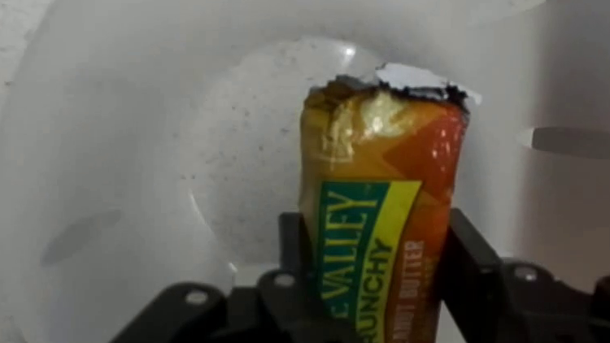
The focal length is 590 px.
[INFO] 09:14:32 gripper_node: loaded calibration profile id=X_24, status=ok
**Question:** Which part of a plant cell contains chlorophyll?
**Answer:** Chlorophyll is found in the chloroplasts.

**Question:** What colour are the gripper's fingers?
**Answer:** The gripper's fingers are black.

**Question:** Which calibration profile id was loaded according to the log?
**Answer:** X_24

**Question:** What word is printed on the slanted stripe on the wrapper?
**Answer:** CRUNCHY

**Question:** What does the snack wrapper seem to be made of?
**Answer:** Thin plastic or foil film

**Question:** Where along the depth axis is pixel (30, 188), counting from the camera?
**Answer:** 19.2 centimeters

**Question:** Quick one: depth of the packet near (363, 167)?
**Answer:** 13.8 centimeters

